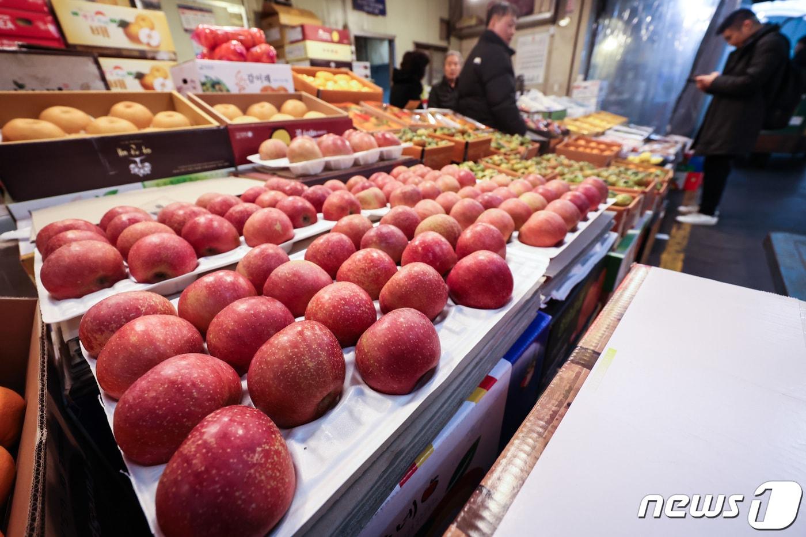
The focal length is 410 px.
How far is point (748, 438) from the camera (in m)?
0.394
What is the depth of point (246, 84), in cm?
121.9
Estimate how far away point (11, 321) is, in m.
0.537
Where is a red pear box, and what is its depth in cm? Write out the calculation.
Location: (271, 128)
Endpoints: (189, 98), (352, 122)
Span in pixels = √((352 - 189)² + (122 - 98)²) = 165 px
Actual span ≈ 44.0 cm
Distance = focal length · actual span / span in pixels = 410 · 44.0 / 165 = 109.3 cm
